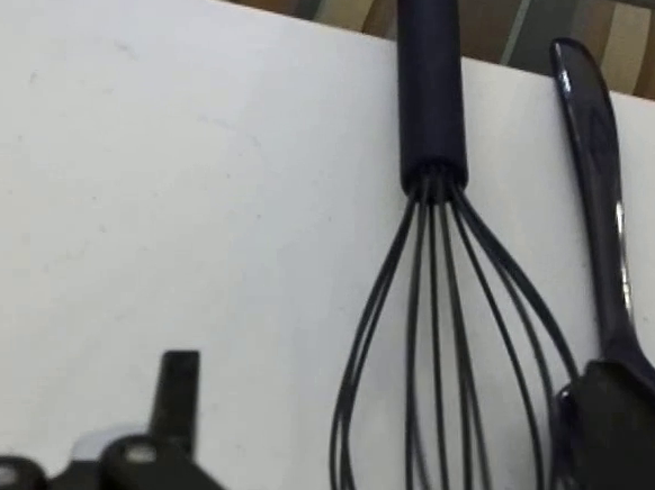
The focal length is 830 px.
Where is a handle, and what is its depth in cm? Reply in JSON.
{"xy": [429, 38], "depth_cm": 31.7}
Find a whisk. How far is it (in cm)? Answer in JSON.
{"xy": [443, 229], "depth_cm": 27.7}
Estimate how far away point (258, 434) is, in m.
0.243
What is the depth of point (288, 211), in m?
0.291
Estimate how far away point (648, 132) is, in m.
0.306
